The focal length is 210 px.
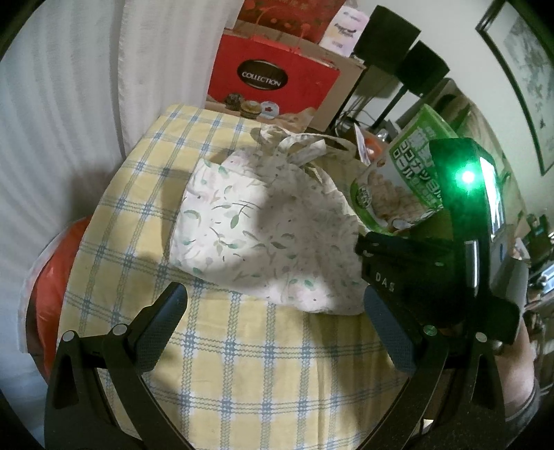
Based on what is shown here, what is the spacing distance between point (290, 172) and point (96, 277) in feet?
0.65

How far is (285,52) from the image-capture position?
34.9cm

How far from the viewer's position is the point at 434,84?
55.4 cm

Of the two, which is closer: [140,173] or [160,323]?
[160,323]

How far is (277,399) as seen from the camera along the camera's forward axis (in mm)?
119

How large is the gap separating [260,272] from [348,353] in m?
0.11

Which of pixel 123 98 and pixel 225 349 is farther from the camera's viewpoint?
pixel 123 98

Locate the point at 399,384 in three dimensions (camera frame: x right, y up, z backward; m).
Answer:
(0.131, -0.170, -0.149)

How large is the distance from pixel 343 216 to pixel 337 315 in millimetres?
97

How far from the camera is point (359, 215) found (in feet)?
0.79

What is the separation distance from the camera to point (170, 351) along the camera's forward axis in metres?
0.12

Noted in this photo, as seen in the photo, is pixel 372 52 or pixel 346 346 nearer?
pixel 346 346

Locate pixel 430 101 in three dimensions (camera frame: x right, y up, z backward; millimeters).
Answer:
(777, 614, -729)

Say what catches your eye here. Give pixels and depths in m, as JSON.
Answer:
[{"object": "floral cloth bag", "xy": [263, 228], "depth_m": 0.169}, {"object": "checked bench", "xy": [242, 374], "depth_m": 0.123}]

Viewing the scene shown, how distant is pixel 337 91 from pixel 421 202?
0.48 m

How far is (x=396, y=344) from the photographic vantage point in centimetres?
6.6

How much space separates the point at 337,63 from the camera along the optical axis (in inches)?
16.87

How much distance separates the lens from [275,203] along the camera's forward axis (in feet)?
0.59
